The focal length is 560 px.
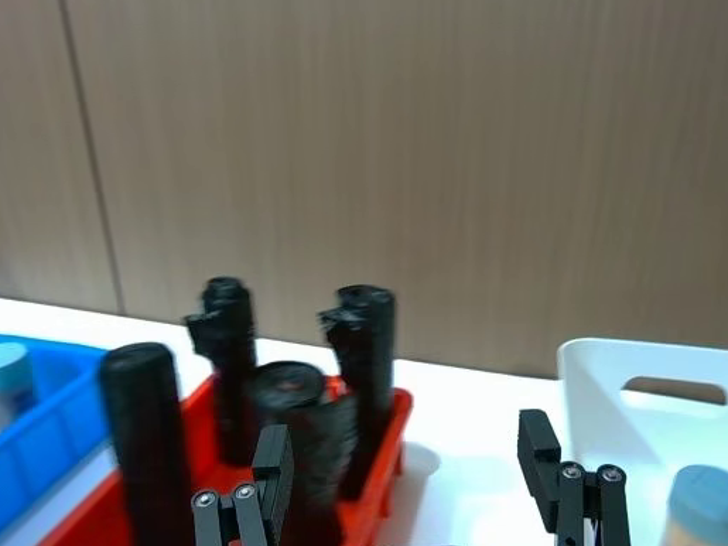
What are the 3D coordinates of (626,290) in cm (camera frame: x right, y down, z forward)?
(25.7, 1.7, 53.0)

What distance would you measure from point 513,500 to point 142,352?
0.997ft

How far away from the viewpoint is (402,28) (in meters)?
0.508

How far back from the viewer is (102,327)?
0.732 meters

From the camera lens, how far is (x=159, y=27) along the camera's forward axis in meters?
0.588

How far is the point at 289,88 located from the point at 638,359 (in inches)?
16.24

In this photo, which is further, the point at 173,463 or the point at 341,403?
the point at 173,463

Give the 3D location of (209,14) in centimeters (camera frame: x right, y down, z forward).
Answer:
(-15.6, -26.2, 56.5)

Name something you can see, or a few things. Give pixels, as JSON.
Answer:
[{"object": "white box", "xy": [621, 473]}]

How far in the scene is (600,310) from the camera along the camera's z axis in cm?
54.6

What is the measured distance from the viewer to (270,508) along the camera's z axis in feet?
0.455

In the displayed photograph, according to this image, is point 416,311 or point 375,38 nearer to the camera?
point 375,38

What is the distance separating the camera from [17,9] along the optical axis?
2.074 ft

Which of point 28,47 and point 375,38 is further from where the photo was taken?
point 28,47

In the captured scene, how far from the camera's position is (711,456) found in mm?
437

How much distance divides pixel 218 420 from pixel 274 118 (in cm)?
30.9

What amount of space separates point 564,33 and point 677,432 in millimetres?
348

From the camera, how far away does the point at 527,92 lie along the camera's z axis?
0.493 metres
